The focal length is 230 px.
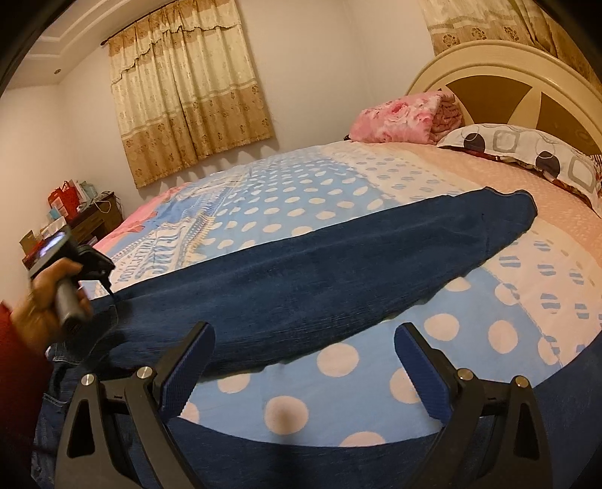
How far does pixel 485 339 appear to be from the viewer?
0.444 ft

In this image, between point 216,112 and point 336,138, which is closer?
point 216,112

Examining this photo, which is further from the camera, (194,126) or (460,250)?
(194,126)

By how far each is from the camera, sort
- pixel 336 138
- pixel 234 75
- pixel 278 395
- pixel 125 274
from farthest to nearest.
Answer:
pixel 336 138
pixel 234 75
pixel 125 274
pixel 278 395

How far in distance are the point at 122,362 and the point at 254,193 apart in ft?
1.706

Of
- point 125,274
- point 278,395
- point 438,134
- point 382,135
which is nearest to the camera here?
point 278,395

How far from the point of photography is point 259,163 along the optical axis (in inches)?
45.48

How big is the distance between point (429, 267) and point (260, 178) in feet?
2.198

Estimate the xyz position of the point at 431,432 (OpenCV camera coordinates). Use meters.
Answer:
(0.080, 0.108, 0.097)

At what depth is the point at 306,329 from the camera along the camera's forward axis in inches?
7.32

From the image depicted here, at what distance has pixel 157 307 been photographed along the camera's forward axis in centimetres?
27.2

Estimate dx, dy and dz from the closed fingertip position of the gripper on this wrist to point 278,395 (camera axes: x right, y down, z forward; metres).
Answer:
(-0.019, 0.063, 0.021)

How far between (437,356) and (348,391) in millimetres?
87

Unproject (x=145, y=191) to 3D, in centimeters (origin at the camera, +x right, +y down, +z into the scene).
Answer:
(-166.0, -72.4, 194.1)

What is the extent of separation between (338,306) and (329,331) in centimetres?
2.9

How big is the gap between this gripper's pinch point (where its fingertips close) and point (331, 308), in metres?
0.078

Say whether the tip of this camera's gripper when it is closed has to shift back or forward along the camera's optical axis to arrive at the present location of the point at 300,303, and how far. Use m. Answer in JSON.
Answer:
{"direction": "forward", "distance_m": 0.092}

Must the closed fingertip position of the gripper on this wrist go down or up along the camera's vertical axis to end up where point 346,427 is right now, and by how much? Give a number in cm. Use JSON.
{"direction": "down", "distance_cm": 7.2}

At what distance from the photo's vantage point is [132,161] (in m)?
1.696

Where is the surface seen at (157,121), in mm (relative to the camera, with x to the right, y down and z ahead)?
(-1372, -1309, 1573)

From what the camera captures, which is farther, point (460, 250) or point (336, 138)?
point (336, 138)

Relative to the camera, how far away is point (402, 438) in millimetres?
102

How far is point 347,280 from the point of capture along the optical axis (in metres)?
0.234

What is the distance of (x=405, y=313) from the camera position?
183mm

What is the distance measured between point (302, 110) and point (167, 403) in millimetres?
2290

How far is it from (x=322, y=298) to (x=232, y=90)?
2.175 metres

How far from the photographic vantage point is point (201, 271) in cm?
32.0
